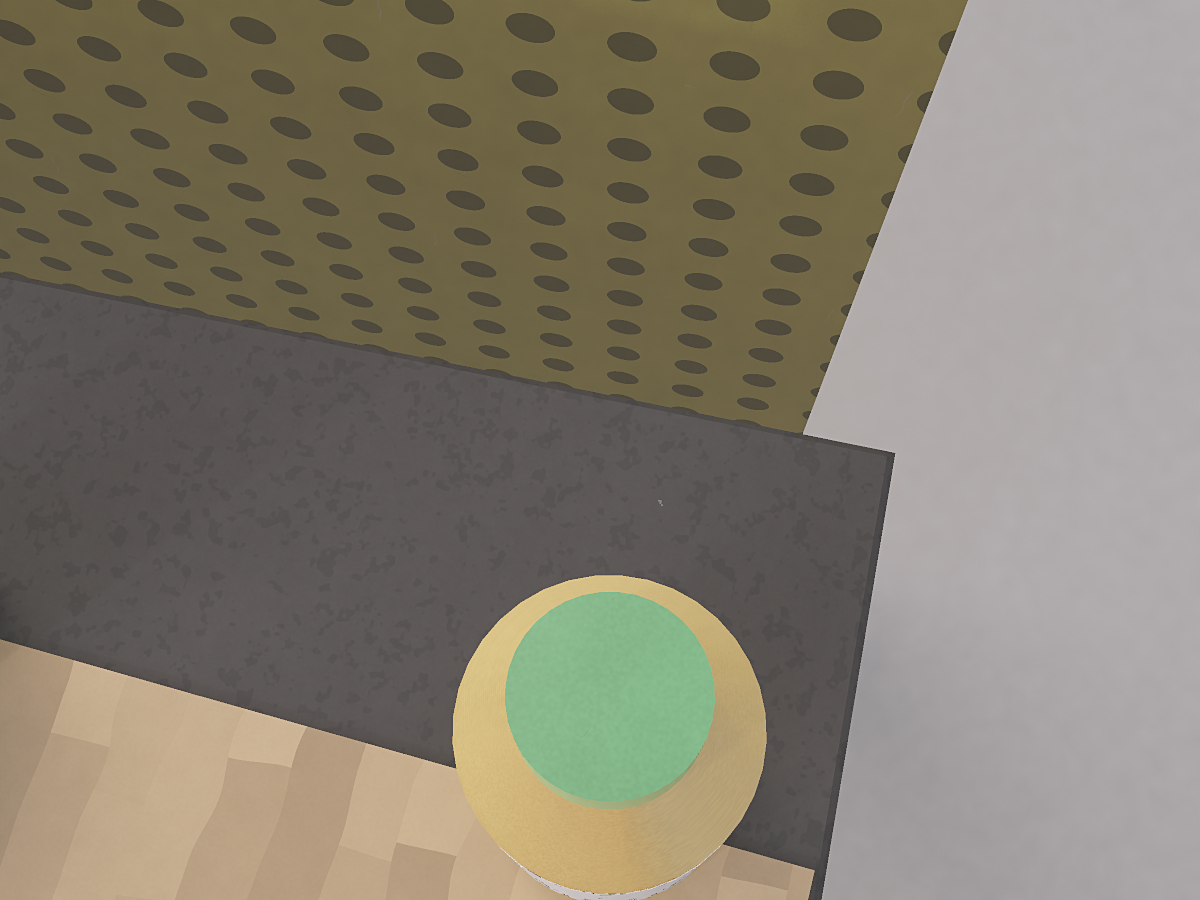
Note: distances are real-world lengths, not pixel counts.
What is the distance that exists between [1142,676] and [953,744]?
0.507 feet

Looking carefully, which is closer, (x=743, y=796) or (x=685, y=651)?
(x=685, y=651)

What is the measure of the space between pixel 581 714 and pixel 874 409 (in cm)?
103.5

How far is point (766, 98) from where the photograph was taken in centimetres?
57.5

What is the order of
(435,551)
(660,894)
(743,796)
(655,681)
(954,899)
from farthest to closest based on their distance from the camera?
(954,899) > (435,551) > (660,894) > (743,796) > (655,681)

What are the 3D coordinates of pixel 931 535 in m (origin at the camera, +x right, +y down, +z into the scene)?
(0.257, 0.066, 1.196)

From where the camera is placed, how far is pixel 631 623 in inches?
8.78

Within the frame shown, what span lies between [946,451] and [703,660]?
1029 mm

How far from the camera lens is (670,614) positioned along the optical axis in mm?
223

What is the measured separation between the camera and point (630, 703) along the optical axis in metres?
0.220

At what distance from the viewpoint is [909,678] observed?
1162 mm

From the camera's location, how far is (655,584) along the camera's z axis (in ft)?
0.854

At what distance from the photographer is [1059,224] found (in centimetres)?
127.7

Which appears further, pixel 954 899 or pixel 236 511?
pixel 954 899

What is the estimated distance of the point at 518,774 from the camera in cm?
23.6

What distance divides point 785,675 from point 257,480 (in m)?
0.128

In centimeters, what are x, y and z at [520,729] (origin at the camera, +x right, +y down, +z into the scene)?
(-1.1, 4.0, 21.8)
